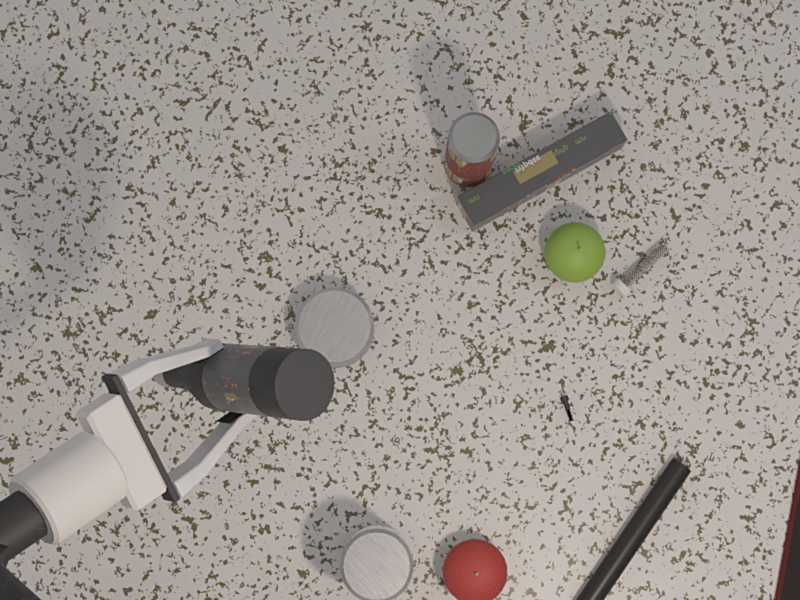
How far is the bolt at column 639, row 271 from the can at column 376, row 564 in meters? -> 0.43 metres
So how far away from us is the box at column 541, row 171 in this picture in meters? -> 1.59 metres
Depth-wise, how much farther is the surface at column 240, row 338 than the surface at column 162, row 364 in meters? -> 0.36 metres
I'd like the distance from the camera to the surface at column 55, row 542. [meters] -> 1.19 metres
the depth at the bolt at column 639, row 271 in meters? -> 1.61 metres
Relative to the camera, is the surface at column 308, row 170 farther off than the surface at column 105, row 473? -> yep
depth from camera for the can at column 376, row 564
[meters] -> 1.48 metres
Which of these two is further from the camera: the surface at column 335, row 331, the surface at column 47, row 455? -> the surface at column 335, row 331
